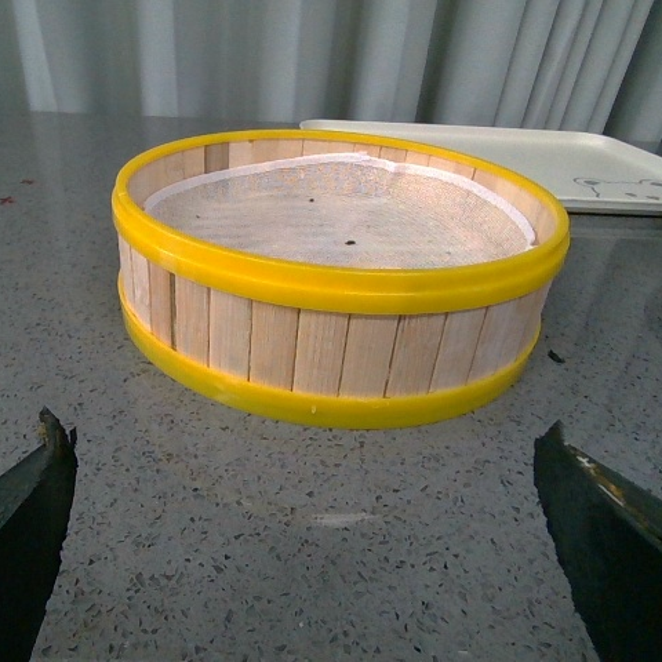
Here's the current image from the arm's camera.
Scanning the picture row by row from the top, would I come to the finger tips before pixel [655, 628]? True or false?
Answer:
true
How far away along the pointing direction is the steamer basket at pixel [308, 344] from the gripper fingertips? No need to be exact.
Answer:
about 4 inches
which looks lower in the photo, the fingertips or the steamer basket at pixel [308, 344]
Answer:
the fingertips
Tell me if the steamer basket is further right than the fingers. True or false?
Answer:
true
